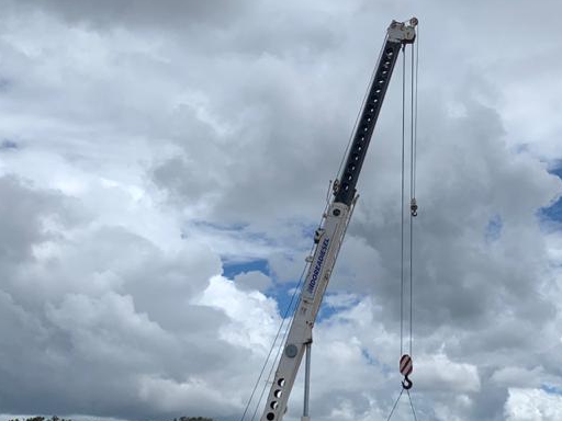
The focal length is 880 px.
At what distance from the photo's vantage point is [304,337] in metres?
23.5

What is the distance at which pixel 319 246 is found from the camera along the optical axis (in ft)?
78.1

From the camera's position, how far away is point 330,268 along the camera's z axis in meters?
23.7

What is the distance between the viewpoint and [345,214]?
23.9m

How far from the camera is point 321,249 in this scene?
23.8m

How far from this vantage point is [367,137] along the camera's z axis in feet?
78.6
